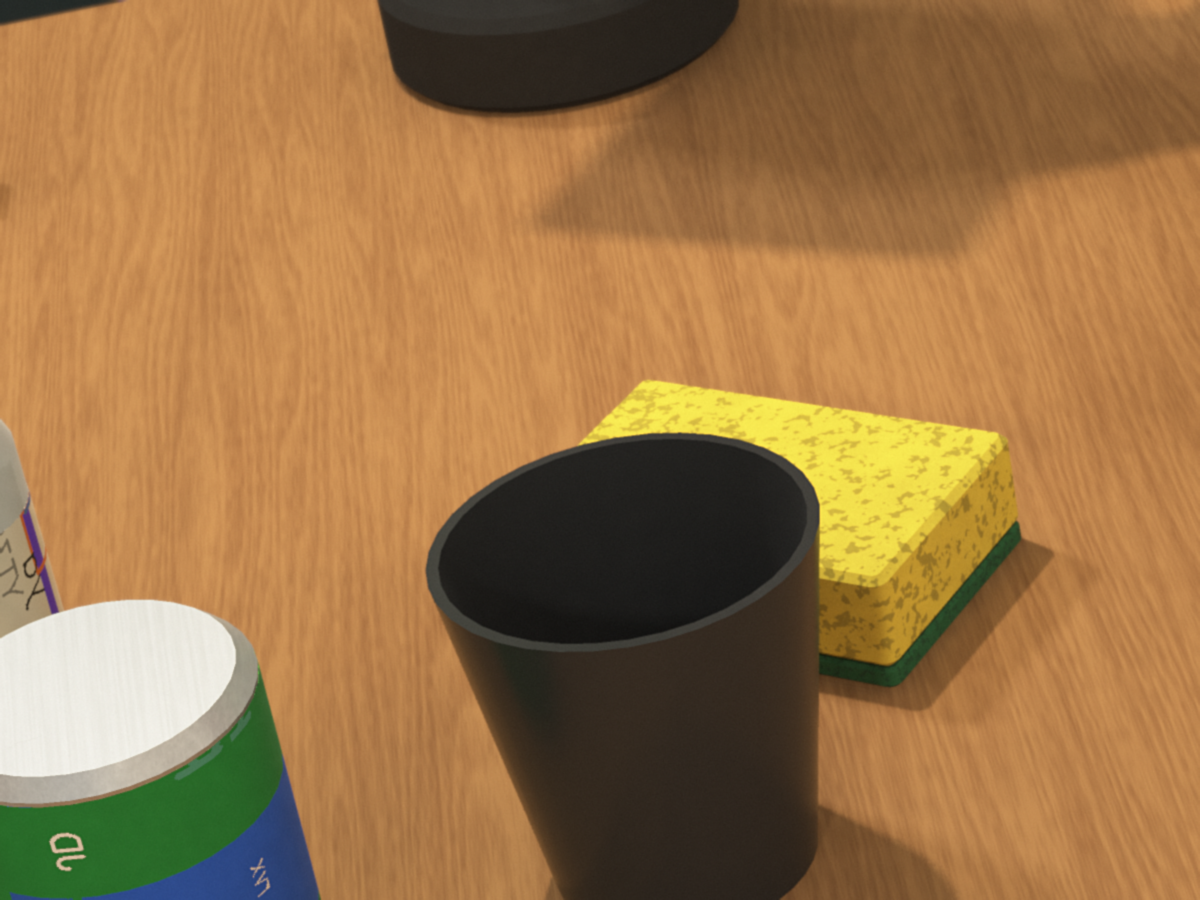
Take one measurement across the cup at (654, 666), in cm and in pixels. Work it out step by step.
True span ~ 8.2 cm
Edges: (462, 666), (818, 666)
Span in the image = 818 - 462 = 356 px
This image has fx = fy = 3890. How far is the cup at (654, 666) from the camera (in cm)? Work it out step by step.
Depth = focal length * true span / span in the image = 3890 * 8.2 / 356 = 89.6 cm
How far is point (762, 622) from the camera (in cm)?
86.3
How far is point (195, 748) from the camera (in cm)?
81.7
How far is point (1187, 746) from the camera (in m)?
0.937
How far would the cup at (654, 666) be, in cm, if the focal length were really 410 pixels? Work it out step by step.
Depth = focal length * true span / span in the image = 410 * 8.2 / 356 = 9.4 cm
